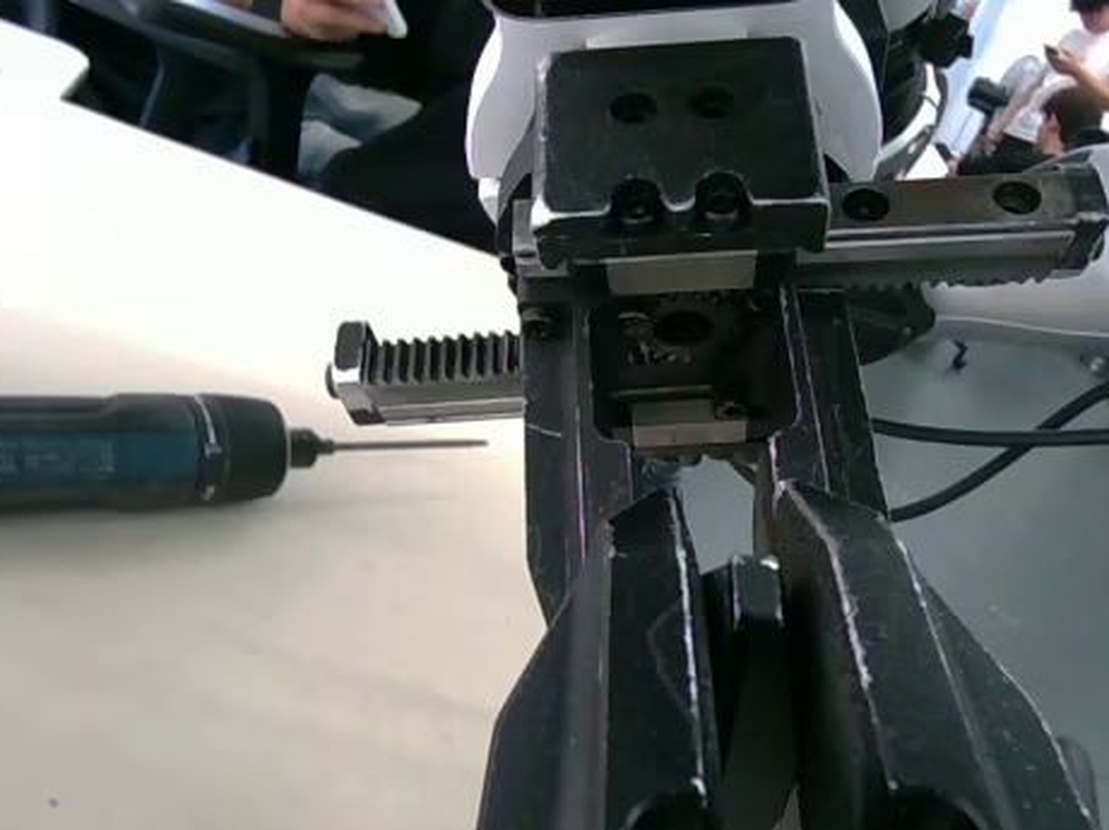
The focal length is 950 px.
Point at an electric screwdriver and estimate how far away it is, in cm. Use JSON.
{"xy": [56, 455], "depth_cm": 27.2}
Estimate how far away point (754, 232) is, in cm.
11.0
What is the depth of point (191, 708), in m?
0.26
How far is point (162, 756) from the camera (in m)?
0.24
